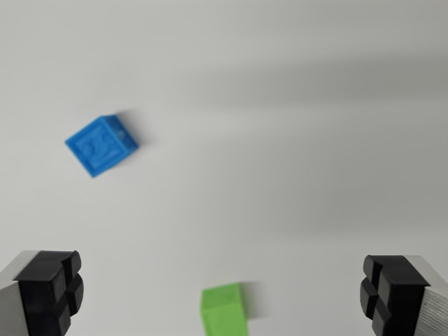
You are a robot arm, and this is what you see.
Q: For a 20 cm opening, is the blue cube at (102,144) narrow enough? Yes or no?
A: Yes
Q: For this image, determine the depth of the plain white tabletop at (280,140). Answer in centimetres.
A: 46.5 cm
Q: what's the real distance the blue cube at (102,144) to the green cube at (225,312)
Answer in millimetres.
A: 256 mm
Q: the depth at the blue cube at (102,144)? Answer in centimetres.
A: 41.9 cm
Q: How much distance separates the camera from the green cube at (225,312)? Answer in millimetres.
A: 451 mm
